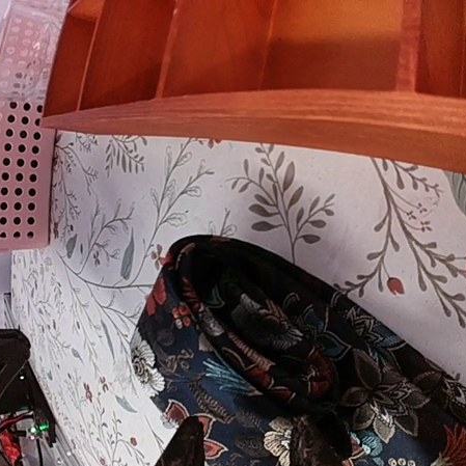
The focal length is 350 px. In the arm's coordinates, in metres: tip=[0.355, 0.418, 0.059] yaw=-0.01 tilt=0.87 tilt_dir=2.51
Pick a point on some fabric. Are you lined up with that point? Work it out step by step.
Fabric: pixel (247, 345)
Where the gripper would land, going straight down: (259, 420)
Gap right in the image ≈ -0.008 m
Gap up in the image ≈ 0.022 m
Image right, in the arm's axes = (cos(yaw), sin(yaw)) = (cos(-0.01), sin(-0.01)) = (1.000, -0.010)
Image up, in the arm's axes = (-sin(yaw), cos(yaw)) = (0.010, 1.000)
Move = gap right * image right + gap up * image up = -0.008 * (1.000, -0.010) + 0.022 * (0.010, 1.000) = (-0.008, 0.022) m
Goal = tip + move = (0.355, 0.418) + (-0.008, 0.022) = (0.347, 0.440) m
Length of the move = sqrt((-0.008)^2 + 0.022^2) = 0.023 m
Lined up (within 0.02 m)? 0.023 >= 0.02, so no
